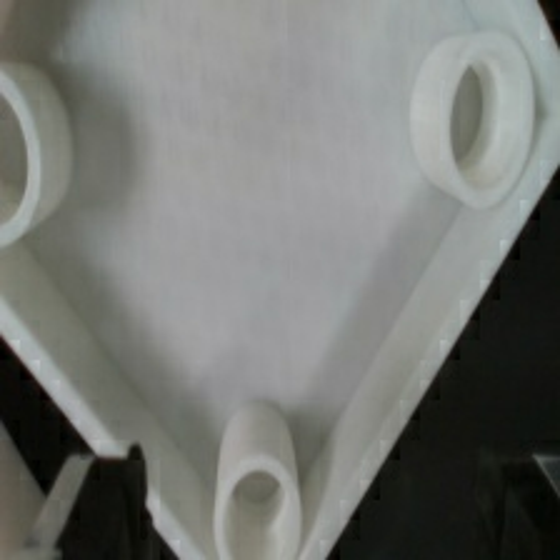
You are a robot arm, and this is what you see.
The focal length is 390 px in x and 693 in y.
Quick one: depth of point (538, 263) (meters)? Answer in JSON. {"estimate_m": 0.173}
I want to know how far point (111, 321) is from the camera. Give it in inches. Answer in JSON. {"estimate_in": 6.2}
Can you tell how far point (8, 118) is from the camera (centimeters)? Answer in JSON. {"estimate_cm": 14.3}
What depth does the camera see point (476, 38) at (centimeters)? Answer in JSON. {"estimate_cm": 13.1}
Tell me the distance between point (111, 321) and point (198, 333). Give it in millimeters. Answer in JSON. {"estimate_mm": 34}
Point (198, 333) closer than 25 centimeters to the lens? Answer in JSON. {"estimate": true}
